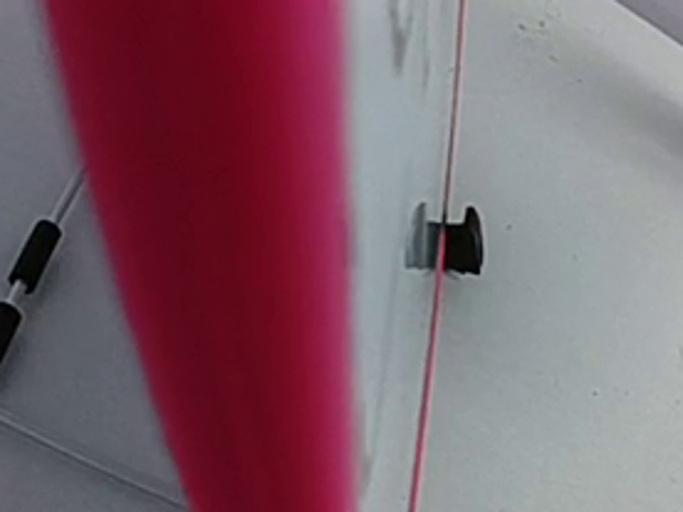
- distance to the point at (602,429) minus distance to the point at (127,476) (m): 0.09
- distance to the point at (530,213) minus distance to the point at (23,258) (m): 0.14
- distance to the point at (511,169) minus distance to the point at (439,476) (m): 0.14
- the point at (498,218) z-depth (m): 0.41
- d(the point at (23,258), the point at (498,218)) (m): 0.23
- distance the point at (530,213) to the point at (127,476) (m): 0.25
